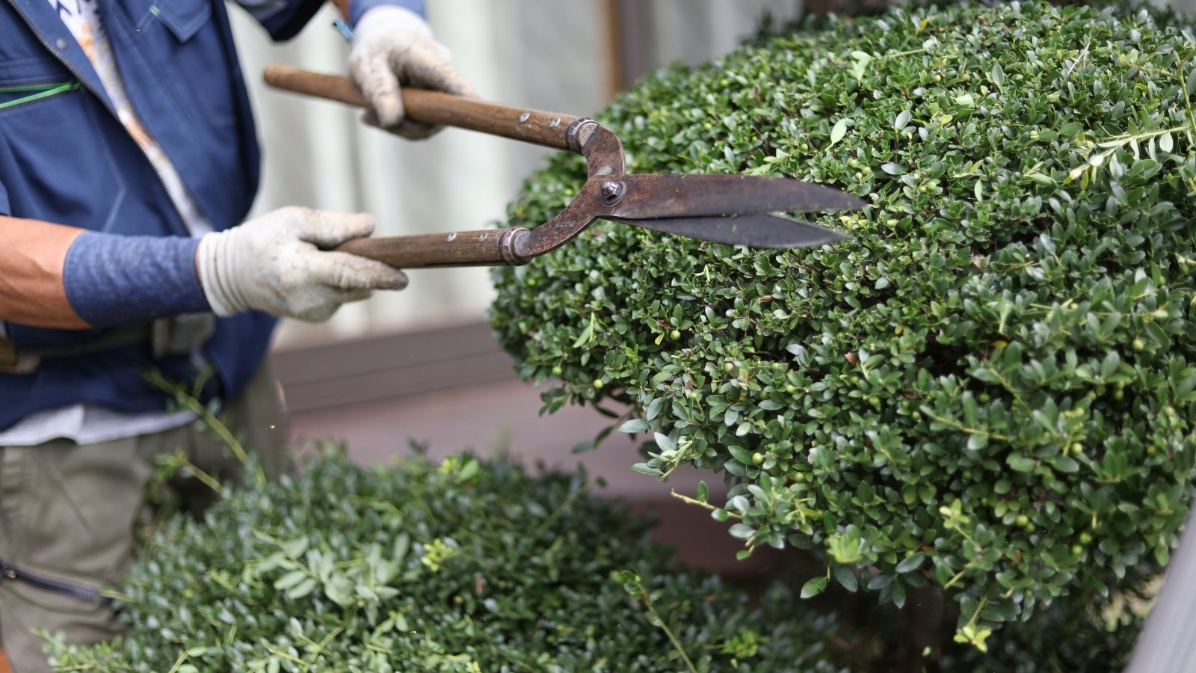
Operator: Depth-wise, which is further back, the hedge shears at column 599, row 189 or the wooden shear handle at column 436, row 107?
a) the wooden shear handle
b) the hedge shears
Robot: a
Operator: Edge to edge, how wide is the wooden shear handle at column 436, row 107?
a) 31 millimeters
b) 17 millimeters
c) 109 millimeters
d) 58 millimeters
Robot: a
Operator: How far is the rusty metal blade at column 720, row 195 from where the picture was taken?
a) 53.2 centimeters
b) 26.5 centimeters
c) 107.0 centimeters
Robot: c
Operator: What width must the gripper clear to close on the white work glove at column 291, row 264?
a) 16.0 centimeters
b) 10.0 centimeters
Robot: b
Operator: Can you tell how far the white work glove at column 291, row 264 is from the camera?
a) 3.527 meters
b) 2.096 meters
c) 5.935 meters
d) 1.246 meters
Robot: d
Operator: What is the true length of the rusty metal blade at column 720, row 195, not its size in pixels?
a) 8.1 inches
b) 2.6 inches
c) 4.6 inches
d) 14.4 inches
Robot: a
